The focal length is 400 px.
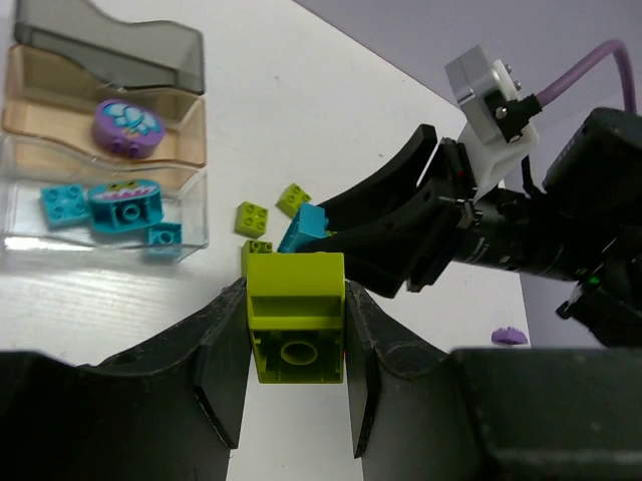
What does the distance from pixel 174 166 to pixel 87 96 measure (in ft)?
0.374

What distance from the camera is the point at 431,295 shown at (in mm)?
629

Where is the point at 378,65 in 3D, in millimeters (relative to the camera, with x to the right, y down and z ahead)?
(120, -328, 719)

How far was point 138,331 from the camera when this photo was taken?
0.369 meters

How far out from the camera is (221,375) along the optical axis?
0.094 meters

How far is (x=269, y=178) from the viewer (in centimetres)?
50.5

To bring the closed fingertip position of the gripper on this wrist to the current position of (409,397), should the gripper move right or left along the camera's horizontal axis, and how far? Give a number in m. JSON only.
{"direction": "right", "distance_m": 0.018}

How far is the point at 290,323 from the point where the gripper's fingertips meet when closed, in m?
0.021

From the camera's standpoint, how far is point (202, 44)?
418 mm

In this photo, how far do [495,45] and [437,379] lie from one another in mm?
823

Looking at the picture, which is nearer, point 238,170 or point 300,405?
point 300,405

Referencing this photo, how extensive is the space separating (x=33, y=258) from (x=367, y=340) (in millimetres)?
355

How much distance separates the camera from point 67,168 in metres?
0.357

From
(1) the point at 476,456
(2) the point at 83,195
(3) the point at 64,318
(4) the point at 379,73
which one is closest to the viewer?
(1) the point at 476,456

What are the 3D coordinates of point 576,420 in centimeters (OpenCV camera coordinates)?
(2.0, 1.4, 3.0)

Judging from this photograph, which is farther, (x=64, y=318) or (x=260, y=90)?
(x=260, y=90)

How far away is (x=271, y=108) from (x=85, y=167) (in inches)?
10.55

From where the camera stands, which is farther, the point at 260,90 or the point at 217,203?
the point at 260,90

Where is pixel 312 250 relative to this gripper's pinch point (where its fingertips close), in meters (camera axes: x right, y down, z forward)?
(0.005, -0.013, 0.137)

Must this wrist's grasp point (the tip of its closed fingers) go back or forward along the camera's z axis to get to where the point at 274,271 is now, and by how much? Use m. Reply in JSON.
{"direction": "back", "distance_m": 0.020}

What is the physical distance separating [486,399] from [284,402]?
433 millimetres

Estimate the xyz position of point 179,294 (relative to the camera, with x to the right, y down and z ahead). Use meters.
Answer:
(-0.137, 0.051, 0.400)

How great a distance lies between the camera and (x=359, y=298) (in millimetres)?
121

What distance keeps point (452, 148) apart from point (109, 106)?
317mm

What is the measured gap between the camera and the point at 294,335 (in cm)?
13.8

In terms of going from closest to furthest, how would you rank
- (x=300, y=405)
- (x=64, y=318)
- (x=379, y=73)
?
(x=64, y=318)
(x=300, y=405)
(x=379, y=73)

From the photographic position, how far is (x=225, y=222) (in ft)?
1.482
